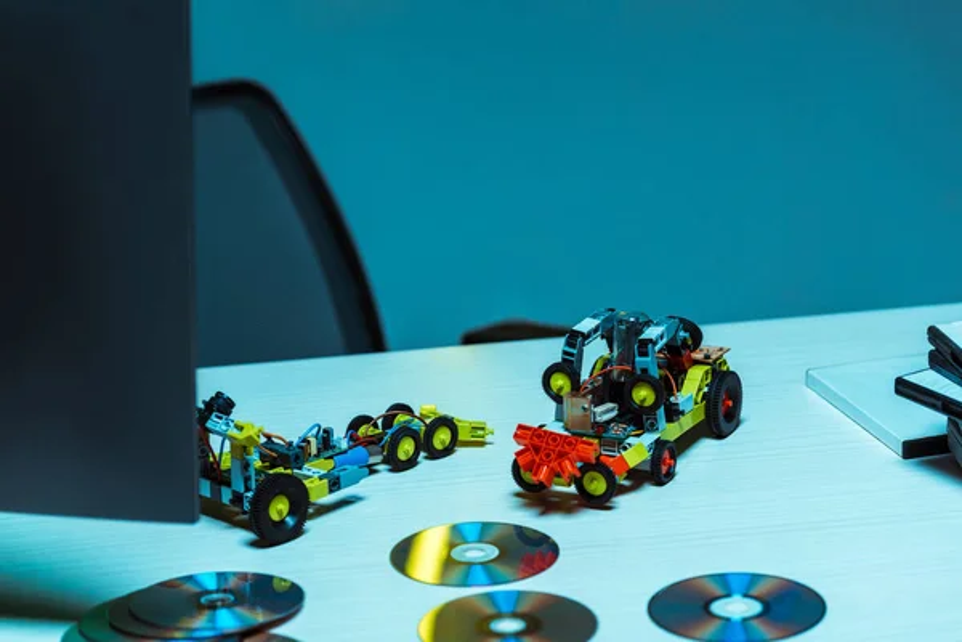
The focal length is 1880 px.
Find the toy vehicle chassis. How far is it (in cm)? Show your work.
Location: (629, 419)
Edges: (512, 475), (728, 366)
Size in the image = √((728 - 512)² + (475 - 366)²) = 242 px
True size ≈ 19.4 cm
Distance = focal length × true size / size in the image = 1880 × 19.4 / 242 = 150.7 cm
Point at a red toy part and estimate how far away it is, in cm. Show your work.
Location: (552, 453)
Edges: (515, 453), (595, 459)
Size in the image = √((595 - 515)² + (459 - 453)²) = 80 px
True size ≈ 6.3 cm
Distance = focal length × true size / size in the image = 1880 × 6.3 / 80 = 148.1 cm
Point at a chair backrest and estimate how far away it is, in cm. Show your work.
Location: (271, 241)
Edges: (223, 84), (303, 357)
Size in the image = √((303 - 223)² + (357 - 84)²) = 284 px
True size ≈ 34.1 cm
Distance = focal length × true size / size in the image = 1880 × 34.1 / 284 = 225.7 cm
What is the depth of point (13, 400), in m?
1.21
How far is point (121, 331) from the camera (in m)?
1.18
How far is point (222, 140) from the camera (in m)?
2.25
